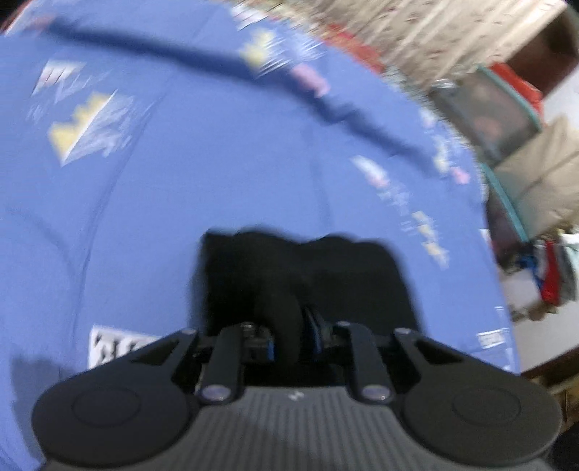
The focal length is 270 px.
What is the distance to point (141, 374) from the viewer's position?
6.0 cm

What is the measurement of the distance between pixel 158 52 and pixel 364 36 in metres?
1.135

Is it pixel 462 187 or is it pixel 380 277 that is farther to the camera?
pixel 462 187

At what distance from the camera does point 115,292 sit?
167 mm

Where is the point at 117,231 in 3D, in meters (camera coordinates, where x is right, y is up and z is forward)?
(-0.149, 0.015, 0.189)

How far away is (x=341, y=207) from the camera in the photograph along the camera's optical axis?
389 mm

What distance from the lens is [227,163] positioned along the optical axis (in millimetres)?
307

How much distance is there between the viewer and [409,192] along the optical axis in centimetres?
56.5

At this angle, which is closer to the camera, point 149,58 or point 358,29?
point 149,58

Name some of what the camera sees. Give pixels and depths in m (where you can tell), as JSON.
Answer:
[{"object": "blue printed bedsheet", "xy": [180, 202], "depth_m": 0.241}, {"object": "clear box", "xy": [496, 112]}, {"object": "dark blue band", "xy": [144, 47]}]

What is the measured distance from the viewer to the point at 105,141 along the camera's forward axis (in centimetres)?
21.7

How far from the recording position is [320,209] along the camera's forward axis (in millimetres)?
359

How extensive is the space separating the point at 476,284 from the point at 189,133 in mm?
656

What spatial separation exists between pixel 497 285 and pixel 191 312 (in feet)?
2.676

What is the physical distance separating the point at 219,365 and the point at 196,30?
0.534 meters

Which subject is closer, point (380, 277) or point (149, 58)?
point (380, 277)

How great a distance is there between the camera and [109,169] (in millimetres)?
207

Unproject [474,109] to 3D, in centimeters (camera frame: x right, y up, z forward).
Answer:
(89.4, 70.0, 99.2)
